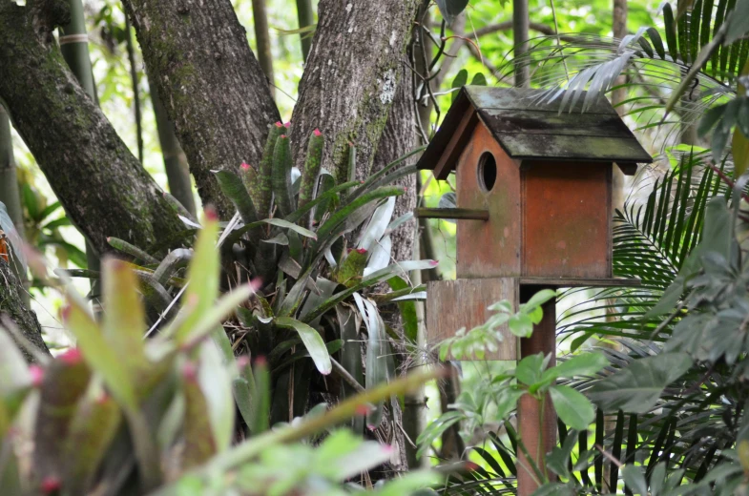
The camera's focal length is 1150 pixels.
The span of the wooden birdhouse located at x=525, y=198 from edge to edge is 25 cm.
The bromeliad plant located at x=303, y=274 and the wooden post located at x=530, y=407 differ in depth, and the closer of them is the wooden post.
The segment joining the birdhouse roof located at x=533, y=128 and the bromeliad plant located at x=303, y=274 has a length of 43 cm.
The real width of the bromeliad plant located at x=303, y=274 is roughly 45 cm.
